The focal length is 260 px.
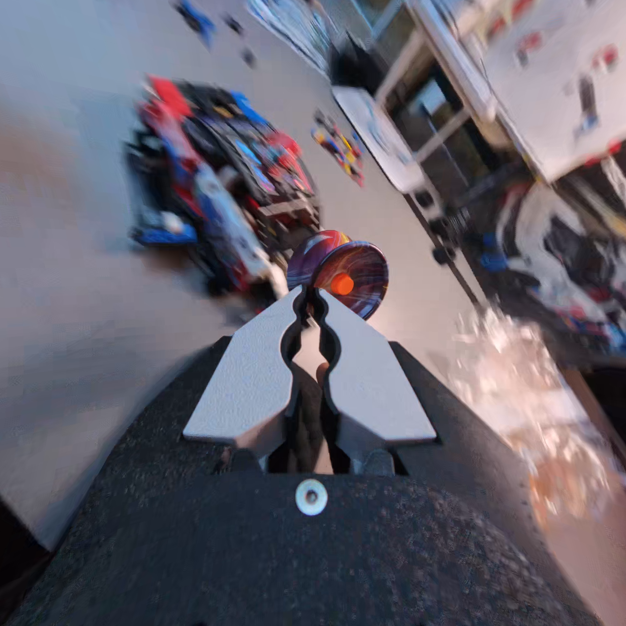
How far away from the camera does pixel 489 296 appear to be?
0.56 meters

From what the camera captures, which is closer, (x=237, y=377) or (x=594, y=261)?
(x=237, y=377)

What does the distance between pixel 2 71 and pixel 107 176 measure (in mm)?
93

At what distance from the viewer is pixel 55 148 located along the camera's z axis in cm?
19.1

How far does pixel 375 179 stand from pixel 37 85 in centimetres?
41.4

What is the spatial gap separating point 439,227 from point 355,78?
0.36 m

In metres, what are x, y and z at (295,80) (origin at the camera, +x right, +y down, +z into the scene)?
(-0.028, -0.369, 0.417)

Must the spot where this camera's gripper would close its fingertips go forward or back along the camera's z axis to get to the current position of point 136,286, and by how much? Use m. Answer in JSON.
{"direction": "forward", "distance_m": 0.038}

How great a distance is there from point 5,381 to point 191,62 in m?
0.36

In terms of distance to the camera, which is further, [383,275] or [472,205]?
[472,205]

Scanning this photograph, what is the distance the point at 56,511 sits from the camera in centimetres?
13.6

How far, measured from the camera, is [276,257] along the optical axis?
0.718 ft

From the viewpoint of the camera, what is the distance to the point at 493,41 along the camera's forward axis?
0.36m

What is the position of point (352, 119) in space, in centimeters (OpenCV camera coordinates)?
(7.2, -35.3, 47.9)

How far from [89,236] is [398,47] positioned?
15.399 feet

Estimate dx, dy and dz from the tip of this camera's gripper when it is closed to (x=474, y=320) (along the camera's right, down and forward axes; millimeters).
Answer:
(292, 29, 324)

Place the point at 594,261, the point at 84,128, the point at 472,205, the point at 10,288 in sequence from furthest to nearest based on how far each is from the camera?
the point at 472,205
the point at 594,261
the point at 84,128
the point at 10,288

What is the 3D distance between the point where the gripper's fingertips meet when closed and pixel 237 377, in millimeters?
84

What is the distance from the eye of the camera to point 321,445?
0.688 ft

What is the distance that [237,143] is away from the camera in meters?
0.20

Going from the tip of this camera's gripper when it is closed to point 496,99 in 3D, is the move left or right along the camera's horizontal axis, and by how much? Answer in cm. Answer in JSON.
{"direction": "right", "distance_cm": 26.6}

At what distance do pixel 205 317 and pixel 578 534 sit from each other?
59.6 centimetres

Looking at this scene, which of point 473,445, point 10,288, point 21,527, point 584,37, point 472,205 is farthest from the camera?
point 472,205

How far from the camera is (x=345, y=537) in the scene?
0.04 metres

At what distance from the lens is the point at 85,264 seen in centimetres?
17.8

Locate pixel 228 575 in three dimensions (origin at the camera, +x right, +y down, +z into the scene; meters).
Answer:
(-0.013, 0.041, 0.041)

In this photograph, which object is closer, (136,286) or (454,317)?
(136,286)
